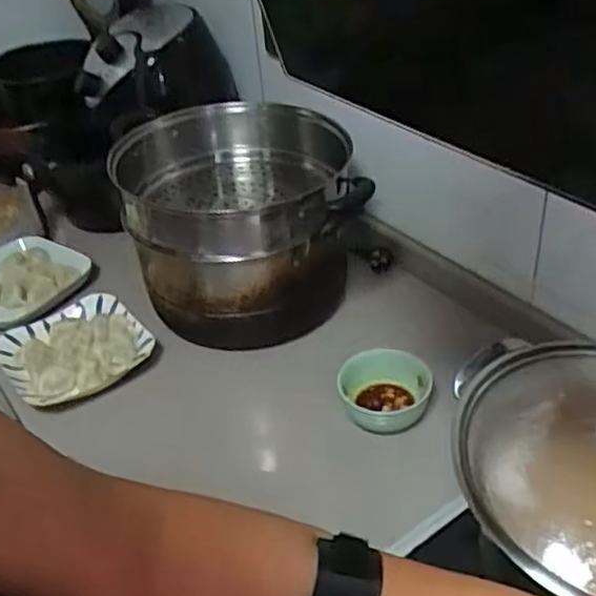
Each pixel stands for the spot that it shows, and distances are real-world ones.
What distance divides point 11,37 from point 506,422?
1.098 m

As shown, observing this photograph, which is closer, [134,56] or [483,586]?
[483,586]

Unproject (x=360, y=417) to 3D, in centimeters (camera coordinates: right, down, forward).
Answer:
(7.0, 13.5, 81.7)

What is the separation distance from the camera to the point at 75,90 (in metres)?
1.217

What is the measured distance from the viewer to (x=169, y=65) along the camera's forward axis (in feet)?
3.829

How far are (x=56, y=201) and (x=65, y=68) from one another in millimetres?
222

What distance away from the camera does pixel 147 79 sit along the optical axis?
1.175 metres

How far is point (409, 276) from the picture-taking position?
1.066 meters

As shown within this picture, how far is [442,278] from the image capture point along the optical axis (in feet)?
3.385

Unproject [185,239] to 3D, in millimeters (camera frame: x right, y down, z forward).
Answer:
(-133, -70, 862)

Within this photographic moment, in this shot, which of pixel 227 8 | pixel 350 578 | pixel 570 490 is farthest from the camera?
pixel 227 8

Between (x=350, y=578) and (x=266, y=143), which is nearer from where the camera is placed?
(x=350, y=578)

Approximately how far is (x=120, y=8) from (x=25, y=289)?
0.592m

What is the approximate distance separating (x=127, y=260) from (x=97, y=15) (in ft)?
1.652

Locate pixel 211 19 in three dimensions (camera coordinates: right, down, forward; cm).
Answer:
(-14.5, -46.8, 122.7)

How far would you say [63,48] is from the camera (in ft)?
4.095

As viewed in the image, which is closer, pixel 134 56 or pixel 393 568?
pixel 393 568

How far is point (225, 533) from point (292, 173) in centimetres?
72.5

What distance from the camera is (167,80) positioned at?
46.11 inches

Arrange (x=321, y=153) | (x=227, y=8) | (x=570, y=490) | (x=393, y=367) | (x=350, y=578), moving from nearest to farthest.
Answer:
1. (x=350, y=578)
2. (x=570, y=490)
3. (x=393, y=367)
4. (x=321, y=153)
5. (x=227, y=8)

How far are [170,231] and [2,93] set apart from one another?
2.006ft

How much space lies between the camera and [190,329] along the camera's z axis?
98.8cm

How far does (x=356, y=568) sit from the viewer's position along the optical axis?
1.300 ft
